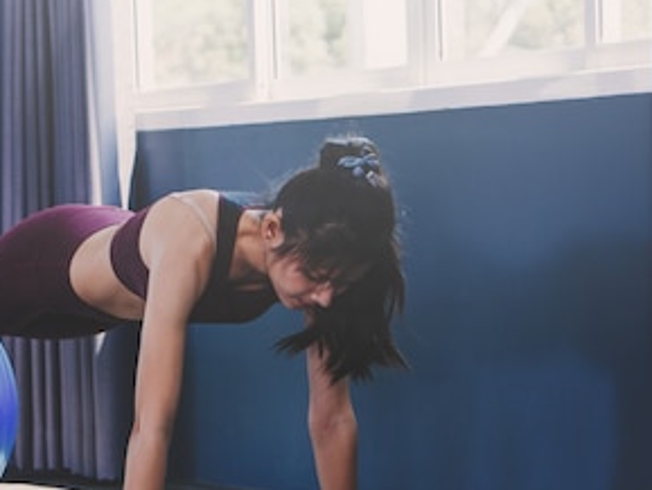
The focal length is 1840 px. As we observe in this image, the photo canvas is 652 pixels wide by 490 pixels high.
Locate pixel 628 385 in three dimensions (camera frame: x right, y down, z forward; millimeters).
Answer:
(598, 278, 3711)

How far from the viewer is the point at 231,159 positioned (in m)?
4.61

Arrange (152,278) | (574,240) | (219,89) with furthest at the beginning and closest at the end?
(219,89) > (574,240) > (152,278)

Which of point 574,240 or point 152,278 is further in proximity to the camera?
point 574,240

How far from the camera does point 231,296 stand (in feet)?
10.7

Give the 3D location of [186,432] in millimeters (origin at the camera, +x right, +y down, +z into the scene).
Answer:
(-364, 489, 4791)

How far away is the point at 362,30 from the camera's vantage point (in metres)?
4.47

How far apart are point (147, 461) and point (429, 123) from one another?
4.50 ft

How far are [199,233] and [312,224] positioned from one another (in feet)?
0.77

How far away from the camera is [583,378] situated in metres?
3.80

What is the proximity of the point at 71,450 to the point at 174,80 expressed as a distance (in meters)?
1.04

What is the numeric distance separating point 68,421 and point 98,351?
9.4 inches

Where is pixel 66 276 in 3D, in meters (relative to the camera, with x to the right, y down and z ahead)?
(-0.49, 0.06, 3.47)

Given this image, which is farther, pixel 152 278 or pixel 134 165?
pixel 134 165

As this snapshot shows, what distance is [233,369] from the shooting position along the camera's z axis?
464 cm

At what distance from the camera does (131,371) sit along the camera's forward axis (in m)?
4.81

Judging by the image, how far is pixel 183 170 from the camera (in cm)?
476

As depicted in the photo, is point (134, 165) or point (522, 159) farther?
point (134, 165)

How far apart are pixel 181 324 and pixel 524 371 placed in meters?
1.06

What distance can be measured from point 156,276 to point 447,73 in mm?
1312

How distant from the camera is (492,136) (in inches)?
157

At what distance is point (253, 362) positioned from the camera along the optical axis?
457cm

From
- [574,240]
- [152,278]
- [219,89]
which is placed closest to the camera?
[152,278]
